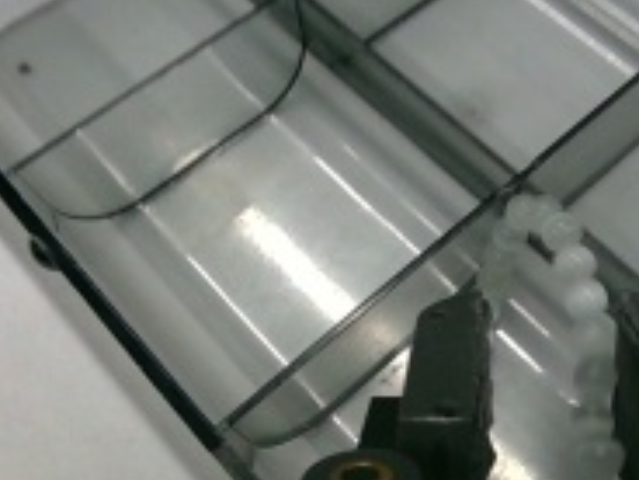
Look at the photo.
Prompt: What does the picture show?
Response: A dark gripper is near a string of pale, translucent beads over a clear plastic tray with divided compartments.

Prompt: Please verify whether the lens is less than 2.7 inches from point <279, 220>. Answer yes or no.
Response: No.

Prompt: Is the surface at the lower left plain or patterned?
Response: Plain.

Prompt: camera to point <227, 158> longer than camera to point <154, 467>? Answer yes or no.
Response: Yes.

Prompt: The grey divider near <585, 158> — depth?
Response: About 5.2 inches.

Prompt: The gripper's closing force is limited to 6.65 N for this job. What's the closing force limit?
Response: 6.65 N

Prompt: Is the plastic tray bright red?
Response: No, it's clear and greyish.

